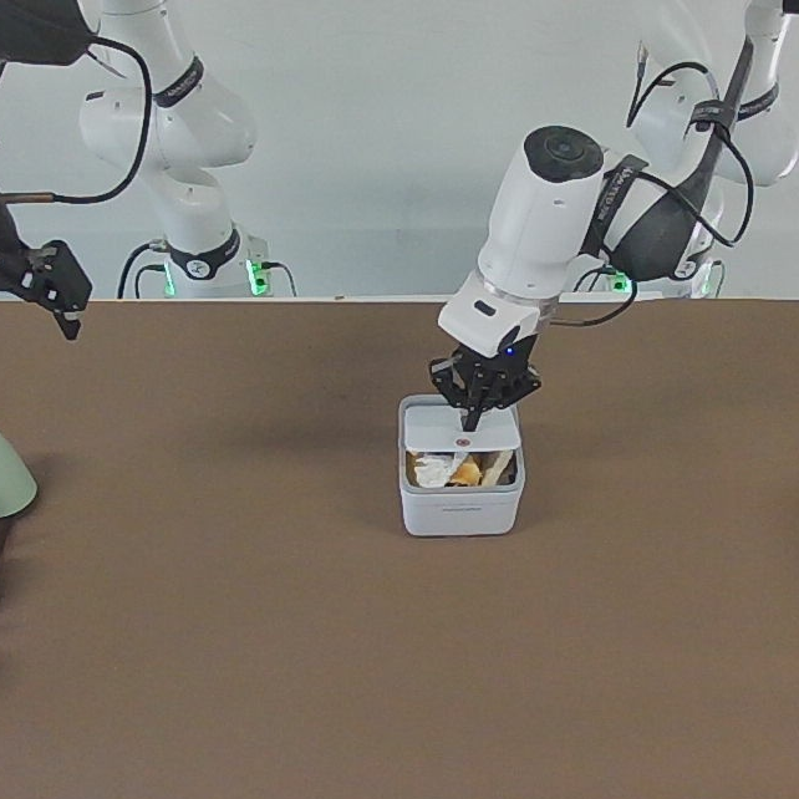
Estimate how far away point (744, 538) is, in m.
0.994
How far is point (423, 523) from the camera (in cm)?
95.6
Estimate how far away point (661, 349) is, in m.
1.189
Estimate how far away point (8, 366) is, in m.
1.144
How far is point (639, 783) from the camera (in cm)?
82.2
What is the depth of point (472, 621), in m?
0.925
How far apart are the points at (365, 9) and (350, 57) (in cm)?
10.2
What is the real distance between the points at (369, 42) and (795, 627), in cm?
132.4
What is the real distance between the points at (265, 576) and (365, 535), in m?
0.135
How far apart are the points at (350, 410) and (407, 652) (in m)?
0.377
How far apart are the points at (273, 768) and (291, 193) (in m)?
1.378
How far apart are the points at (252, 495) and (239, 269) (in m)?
0.499
